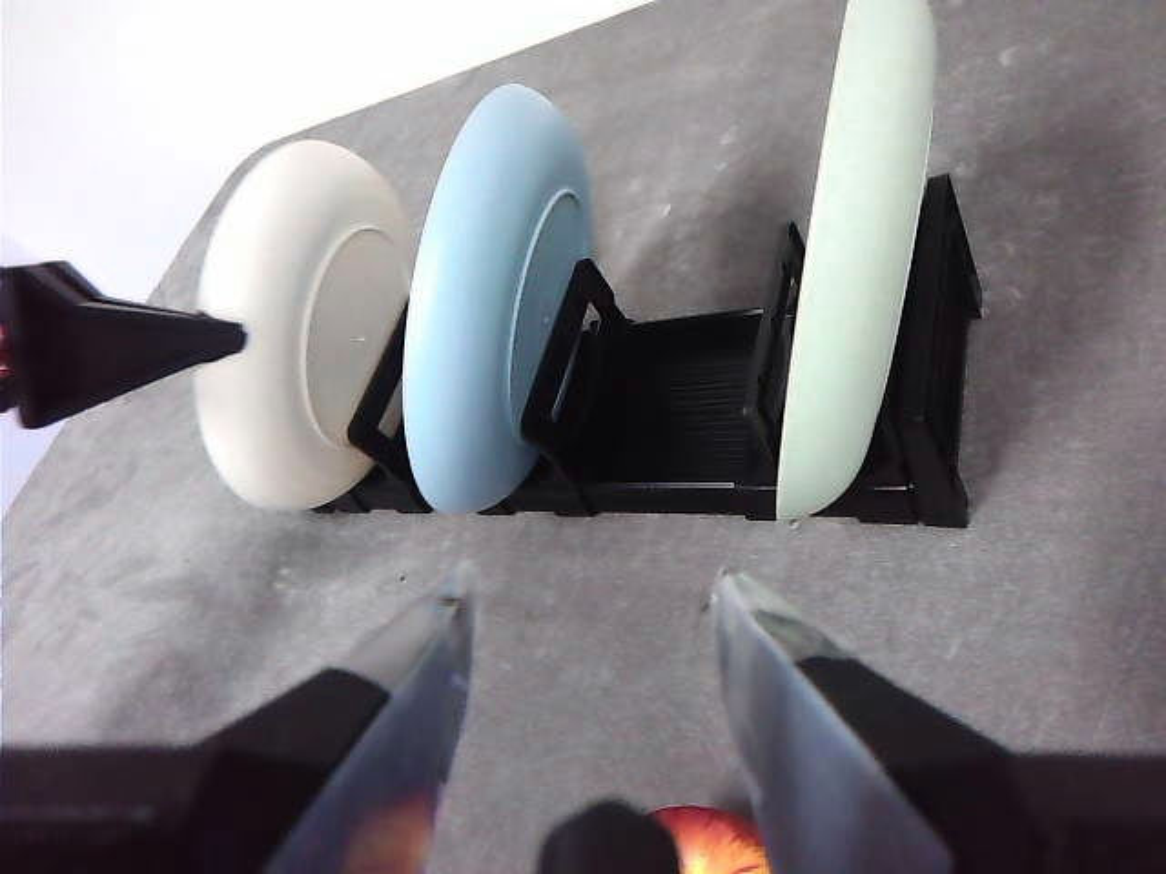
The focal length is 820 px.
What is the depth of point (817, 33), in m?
0.570
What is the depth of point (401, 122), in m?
0.839
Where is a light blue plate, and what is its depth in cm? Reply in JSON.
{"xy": [507, 223], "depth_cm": 31.5}
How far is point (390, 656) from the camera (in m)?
0.098
